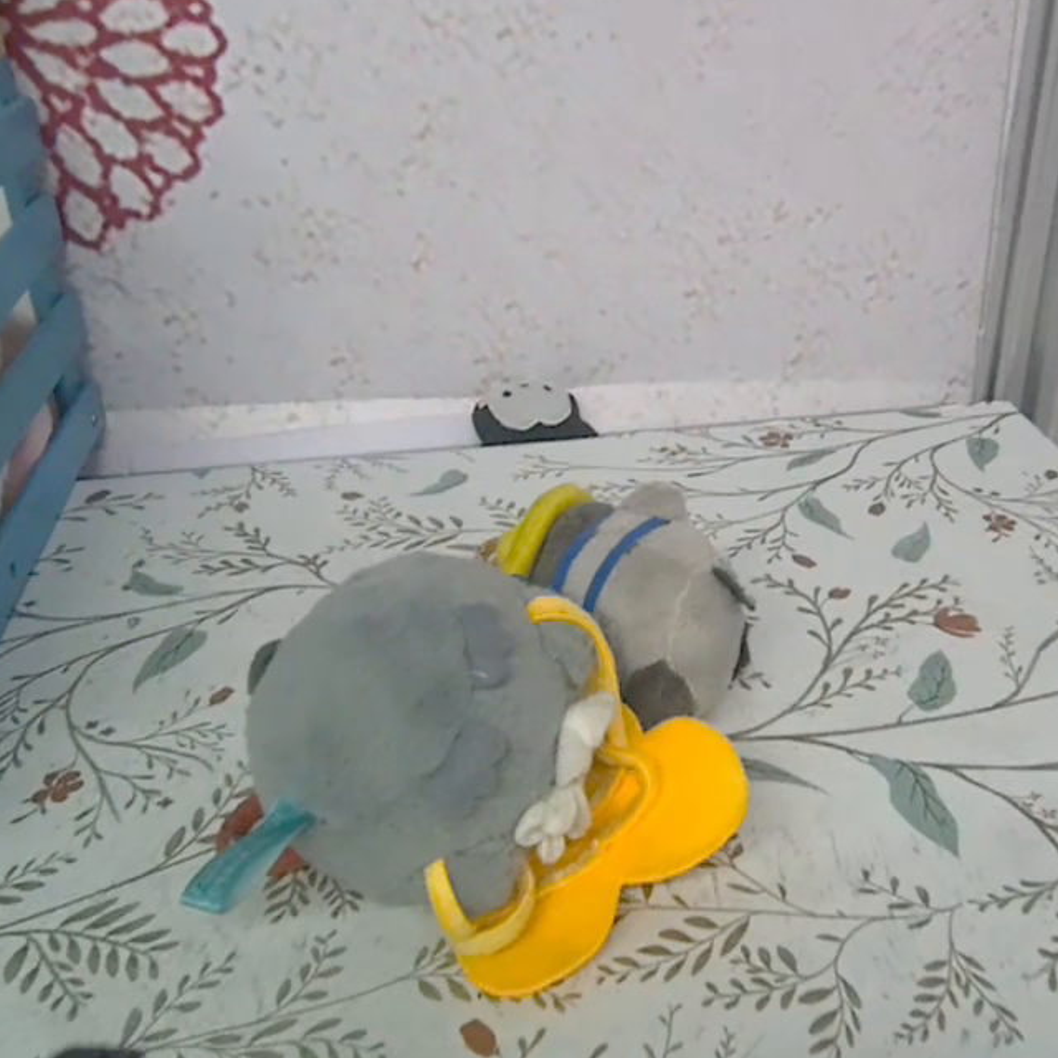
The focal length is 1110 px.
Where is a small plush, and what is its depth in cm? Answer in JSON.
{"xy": [625, 557], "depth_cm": 32.2}
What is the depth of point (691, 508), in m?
0.461
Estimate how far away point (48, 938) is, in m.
0.273
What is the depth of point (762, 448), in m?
0.506
